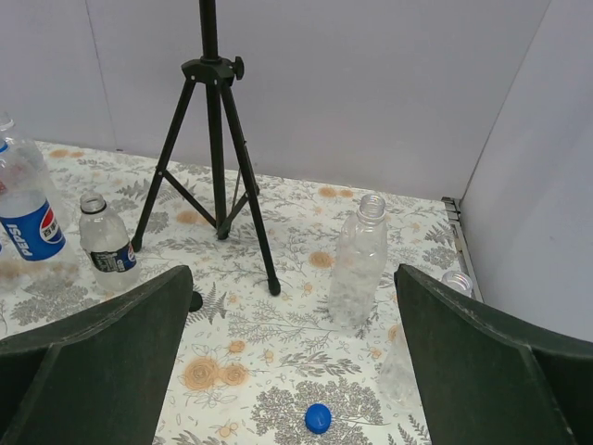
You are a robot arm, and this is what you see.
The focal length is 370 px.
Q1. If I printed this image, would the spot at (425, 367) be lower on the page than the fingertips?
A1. Yep.

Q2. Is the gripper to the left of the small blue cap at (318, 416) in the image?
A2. Yep

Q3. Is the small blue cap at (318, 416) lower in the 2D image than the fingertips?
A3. Yep.

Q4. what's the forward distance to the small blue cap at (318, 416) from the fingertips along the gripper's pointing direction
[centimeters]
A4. Close to 1.9 cm.

